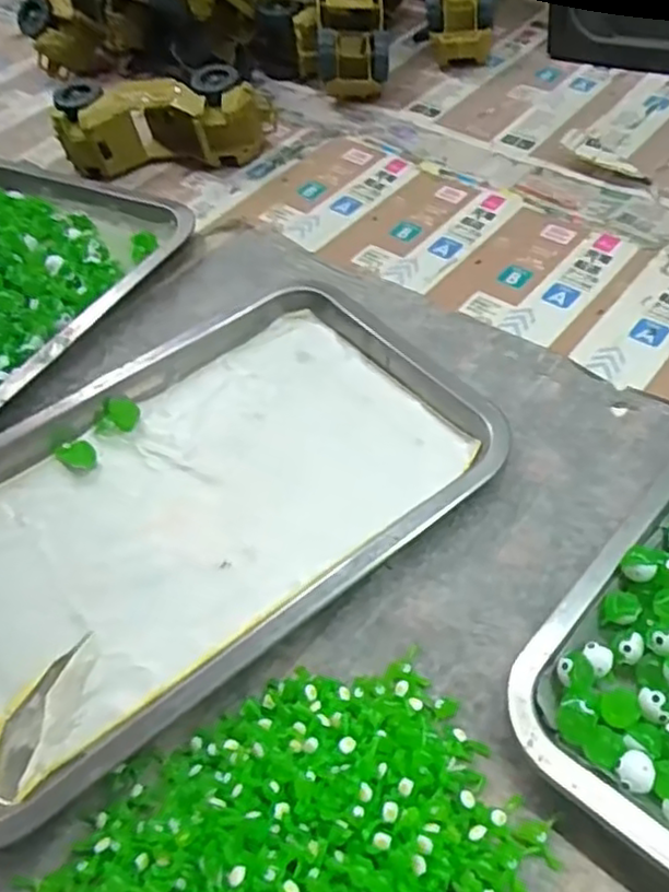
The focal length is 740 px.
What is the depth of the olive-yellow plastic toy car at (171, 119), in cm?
61.8
